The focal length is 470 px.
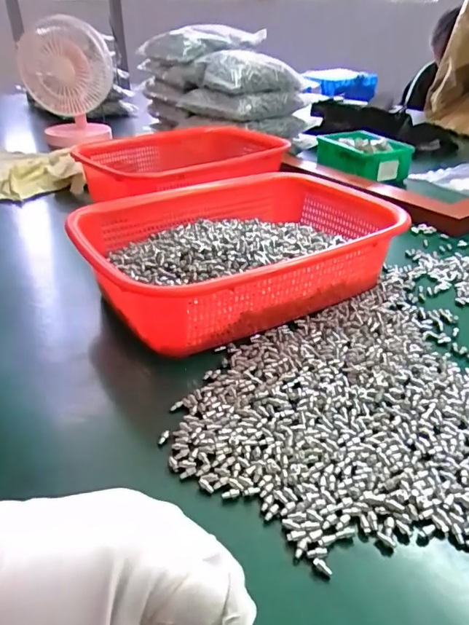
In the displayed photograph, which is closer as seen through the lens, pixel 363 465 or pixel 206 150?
pixel 363 465

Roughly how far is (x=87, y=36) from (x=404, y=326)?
0.838 metres

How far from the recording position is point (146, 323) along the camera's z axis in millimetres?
346

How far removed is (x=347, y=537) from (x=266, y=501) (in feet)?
0.147

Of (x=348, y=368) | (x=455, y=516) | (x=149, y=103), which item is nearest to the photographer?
(x=455, y=516)

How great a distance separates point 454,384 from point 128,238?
32.8cm

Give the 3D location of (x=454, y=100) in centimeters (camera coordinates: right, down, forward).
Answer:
(50.0, -48.2, 107.7)

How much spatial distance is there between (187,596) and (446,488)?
167 millimetres

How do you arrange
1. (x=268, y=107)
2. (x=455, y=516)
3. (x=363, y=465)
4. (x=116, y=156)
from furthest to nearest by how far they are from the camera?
(x=268, y=107), (x=116, y=156), (x=363, y=465), (x=455, y=516)

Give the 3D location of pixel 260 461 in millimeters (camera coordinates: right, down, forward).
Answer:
(15, 88, 279)

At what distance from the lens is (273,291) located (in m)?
0.373

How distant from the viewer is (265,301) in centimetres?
37.5

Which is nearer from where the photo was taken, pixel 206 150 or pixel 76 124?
pixel 206 150

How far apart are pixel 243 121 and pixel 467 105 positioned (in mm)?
576

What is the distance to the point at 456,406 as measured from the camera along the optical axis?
0.317 meters

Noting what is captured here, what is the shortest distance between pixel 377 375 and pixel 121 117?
114.3 centimetres

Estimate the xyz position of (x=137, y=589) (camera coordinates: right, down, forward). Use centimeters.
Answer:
(-3.3, 9.5, 16.3)

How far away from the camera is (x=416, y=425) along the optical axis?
304 mm

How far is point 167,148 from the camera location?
727 millimetres

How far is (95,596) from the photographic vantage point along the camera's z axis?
0.524 feet

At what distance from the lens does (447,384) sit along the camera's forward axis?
334mm

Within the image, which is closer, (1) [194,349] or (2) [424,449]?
(2) [424,449]

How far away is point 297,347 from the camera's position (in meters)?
0.375
